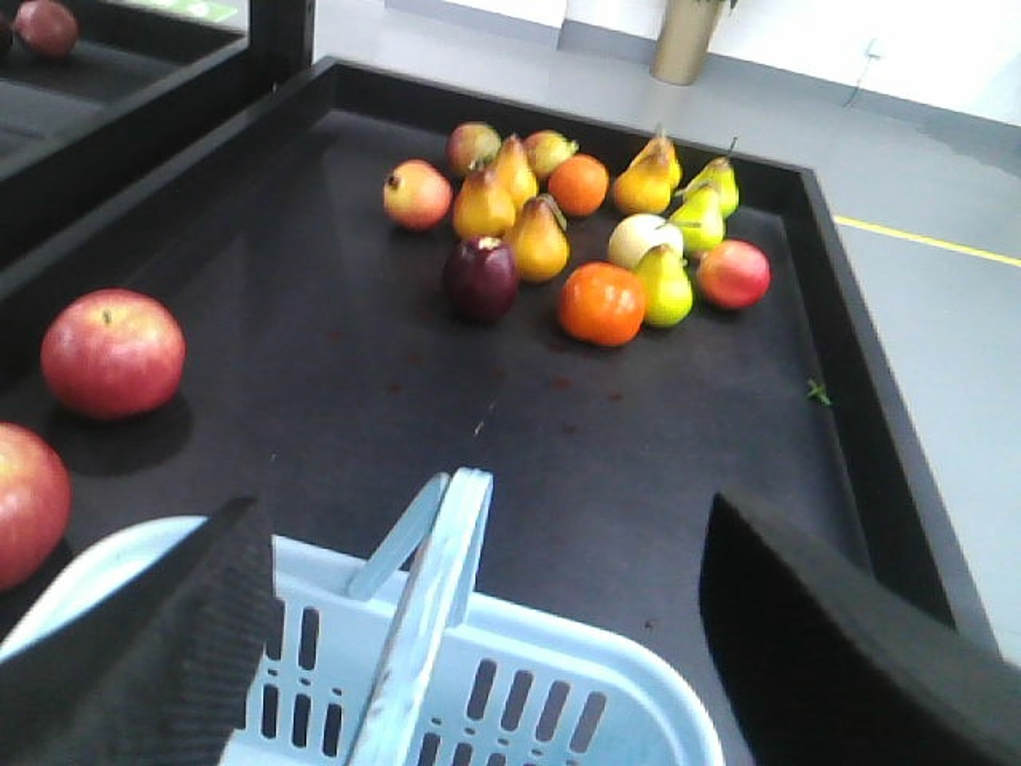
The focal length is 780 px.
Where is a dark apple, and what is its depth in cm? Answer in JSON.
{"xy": [112, 358], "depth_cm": 55.1}
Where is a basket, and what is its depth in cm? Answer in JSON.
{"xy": [391, 666], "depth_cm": 20.4}
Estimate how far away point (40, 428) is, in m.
0.58
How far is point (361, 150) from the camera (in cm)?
108.7
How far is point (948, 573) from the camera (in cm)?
52.3
